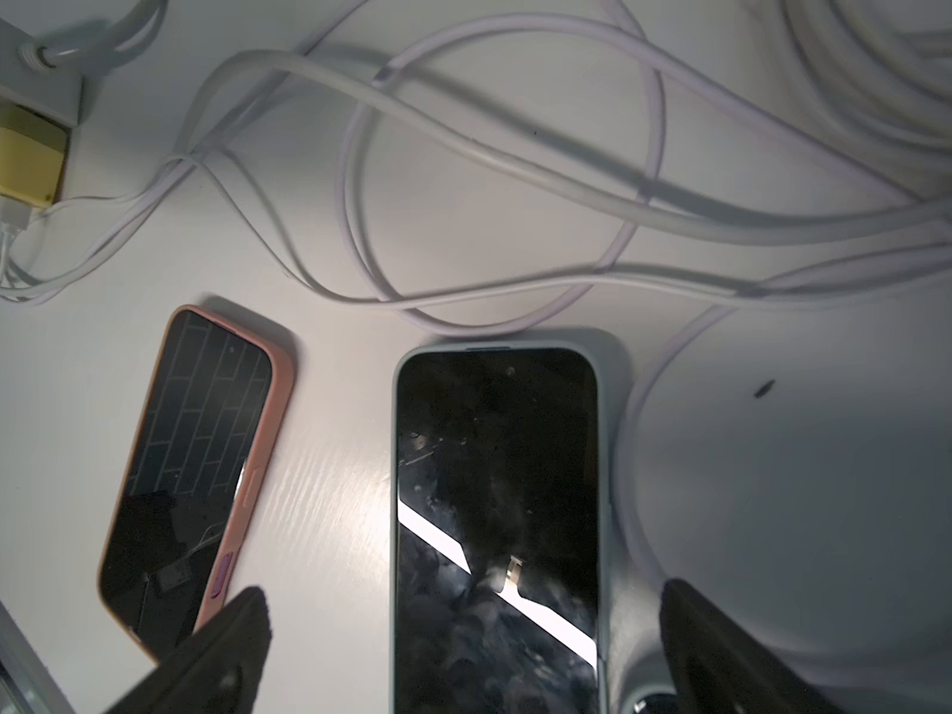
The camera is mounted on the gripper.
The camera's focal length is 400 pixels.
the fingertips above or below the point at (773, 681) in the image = above
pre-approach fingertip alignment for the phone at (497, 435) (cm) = 1.4 right, 0.8 up
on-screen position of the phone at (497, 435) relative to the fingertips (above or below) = above
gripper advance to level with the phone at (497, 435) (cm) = 5.2
